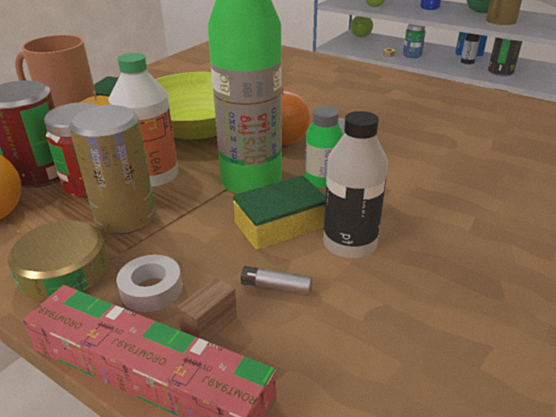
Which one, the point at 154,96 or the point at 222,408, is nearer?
the point at 222,408

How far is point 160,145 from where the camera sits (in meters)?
0.60

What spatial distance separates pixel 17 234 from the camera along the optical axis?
555 millimetres

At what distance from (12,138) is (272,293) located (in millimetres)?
352

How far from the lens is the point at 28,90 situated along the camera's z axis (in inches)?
23.36

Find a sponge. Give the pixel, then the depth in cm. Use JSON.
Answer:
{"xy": [279, 211], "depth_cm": 52.1}

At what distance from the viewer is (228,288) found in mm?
434

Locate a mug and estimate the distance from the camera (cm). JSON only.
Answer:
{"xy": [58, 67], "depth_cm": 70.3}

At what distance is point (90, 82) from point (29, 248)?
35.4 cm

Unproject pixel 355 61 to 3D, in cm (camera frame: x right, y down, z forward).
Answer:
(14.8, -28.1, 99.3)

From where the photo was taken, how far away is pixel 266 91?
1.784 ft

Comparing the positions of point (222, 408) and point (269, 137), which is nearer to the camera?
point (222, 408)

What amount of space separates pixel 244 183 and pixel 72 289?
0.24m

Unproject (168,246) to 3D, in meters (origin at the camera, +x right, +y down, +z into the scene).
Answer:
(-0.114, 0.040, 0.537)

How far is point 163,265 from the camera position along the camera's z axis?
1.584ft

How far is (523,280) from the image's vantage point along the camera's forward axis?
19.25 inches

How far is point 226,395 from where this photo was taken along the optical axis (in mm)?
344

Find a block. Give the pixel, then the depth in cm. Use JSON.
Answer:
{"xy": [208, 310], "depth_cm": 41.4}

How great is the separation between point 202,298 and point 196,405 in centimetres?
9.6

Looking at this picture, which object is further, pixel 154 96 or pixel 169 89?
pixel 169 89
